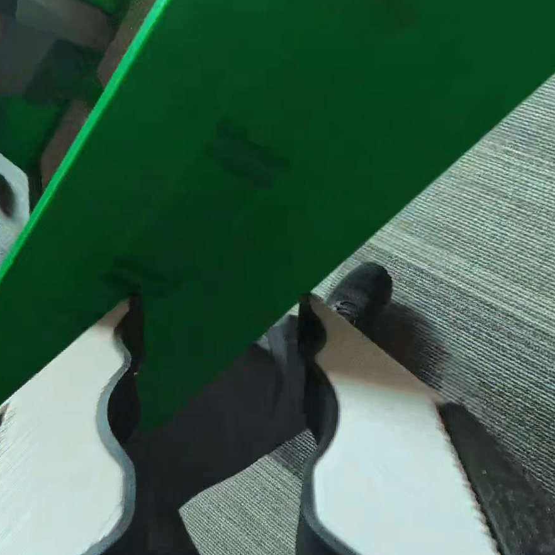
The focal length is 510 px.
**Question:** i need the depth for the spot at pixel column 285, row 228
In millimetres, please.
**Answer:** Close to 150 millimetres.

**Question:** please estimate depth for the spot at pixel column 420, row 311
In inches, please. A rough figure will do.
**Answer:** Estimated at 38 inches.

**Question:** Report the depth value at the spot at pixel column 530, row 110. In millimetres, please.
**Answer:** I'd say 1006 millimetres.

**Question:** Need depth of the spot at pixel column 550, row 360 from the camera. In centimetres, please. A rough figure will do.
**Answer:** Looks like 88 centimetres.

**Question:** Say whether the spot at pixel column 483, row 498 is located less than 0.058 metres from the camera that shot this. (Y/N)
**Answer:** N

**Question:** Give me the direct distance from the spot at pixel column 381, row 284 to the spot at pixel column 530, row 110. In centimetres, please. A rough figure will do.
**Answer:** They're about 40 centimetres apart.

